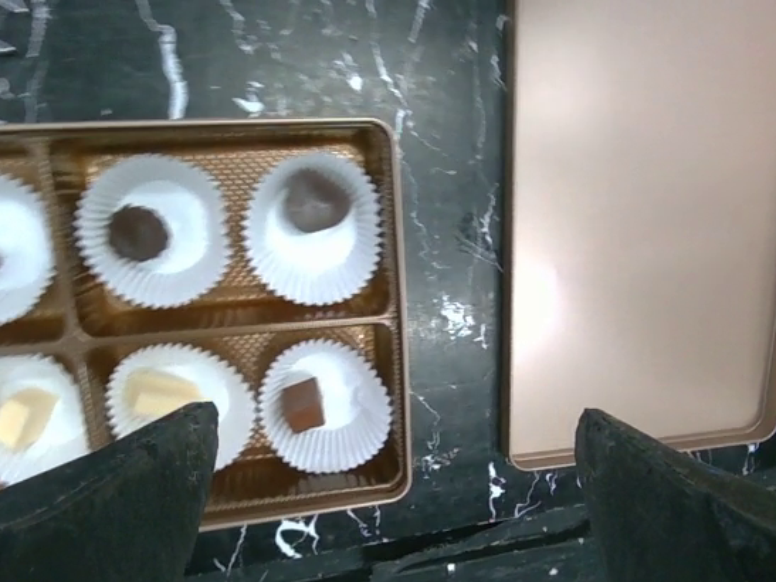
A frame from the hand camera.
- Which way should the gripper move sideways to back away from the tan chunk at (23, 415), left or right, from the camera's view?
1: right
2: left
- 1
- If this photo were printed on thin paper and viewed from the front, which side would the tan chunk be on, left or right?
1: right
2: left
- 2
